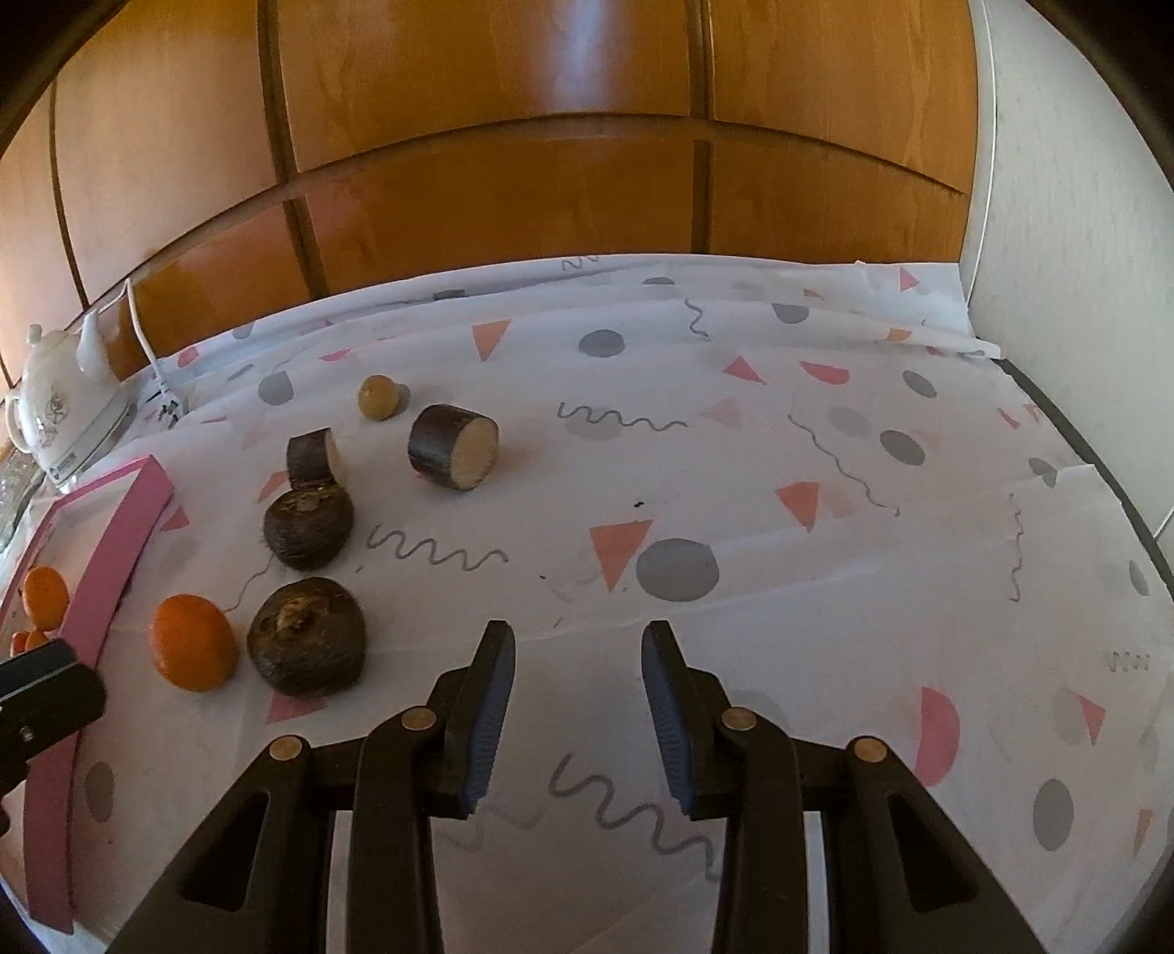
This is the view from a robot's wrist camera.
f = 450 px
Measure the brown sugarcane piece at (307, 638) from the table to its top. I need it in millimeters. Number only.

28

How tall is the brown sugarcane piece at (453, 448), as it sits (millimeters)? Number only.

32

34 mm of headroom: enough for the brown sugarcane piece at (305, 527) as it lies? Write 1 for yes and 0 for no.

1

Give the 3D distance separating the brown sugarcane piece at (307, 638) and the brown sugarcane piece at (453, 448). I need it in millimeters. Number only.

94

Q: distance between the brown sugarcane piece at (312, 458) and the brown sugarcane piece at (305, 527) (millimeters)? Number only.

40

